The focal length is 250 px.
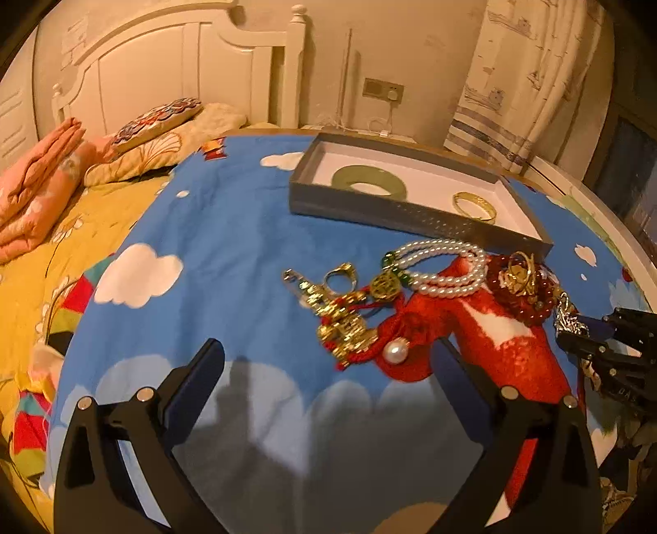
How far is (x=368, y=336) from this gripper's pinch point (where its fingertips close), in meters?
0.03

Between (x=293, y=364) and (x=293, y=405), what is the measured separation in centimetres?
2.4

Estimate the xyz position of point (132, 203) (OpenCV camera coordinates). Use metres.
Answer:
(-0.518, -0.178, 0.511)

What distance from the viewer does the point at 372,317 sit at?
0.16 m

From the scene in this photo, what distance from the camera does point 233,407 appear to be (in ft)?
0.35

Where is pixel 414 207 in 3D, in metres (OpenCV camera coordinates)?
(0.073, -0.052, 0.200)

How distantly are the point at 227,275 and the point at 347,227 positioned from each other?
107mm

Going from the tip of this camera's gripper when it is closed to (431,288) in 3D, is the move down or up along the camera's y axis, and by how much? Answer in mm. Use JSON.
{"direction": "up", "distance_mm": 21}

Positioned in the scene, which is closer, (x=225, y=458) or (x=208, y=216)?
(x=225, y=458)

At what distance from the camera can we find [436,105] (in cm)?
89.7

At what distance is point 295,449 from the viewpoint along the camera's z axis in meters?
0.10

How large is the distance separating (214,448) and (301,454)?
1.66 inches

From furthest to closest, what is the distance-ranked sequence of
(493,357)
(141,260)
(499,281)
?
(499,281) → (141,260) → (493,357)

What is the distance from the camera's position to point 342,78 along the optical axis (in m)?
0.80

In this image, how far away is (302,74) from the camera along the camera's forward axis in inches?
32.32

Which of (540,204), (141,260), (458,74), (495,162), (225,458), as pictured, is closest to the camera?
(225,458)

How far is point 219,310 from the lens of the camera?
0.15m

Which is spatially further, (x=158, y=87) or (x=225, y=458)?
(x=158, y=87)

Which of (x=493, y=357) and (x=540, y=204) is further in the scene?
(x=540, y=204)

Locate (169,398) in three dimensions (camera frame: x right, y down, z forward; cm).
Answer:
(-5.2, 4.2, 6.3)

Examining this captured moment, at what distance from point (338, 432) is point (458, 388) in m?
0.06

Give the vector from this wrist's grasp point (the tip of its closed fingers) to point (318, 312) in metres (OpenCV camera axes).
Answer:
(-0.005, -0.009, 0.021)

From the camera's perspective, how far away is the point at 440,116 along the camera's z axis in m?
0.93

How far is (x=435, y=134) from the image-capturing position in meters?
1.00

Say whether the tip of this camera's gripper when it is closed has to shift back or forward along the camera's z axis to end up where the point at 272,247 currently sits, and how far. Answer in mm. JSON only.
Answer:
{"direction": "forward", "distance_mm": 59}

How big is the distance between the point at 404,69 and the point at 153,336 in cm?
119.4

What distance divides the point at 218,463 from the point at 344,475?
0.195ft
